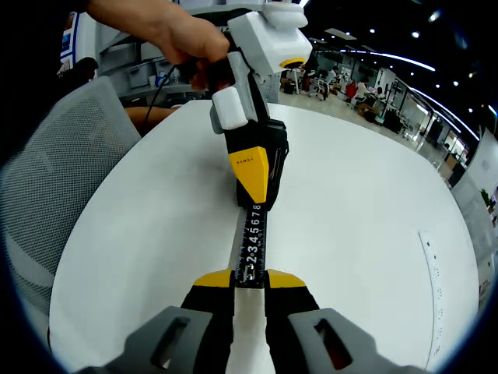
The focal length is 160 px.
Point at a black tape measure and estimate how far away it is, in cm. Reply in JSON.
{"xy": [250, 270], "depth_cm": 11.9}
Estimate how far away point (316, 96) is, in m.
3.678
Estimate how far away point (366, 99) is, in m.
3.272
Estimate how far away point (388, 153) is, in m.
0.360
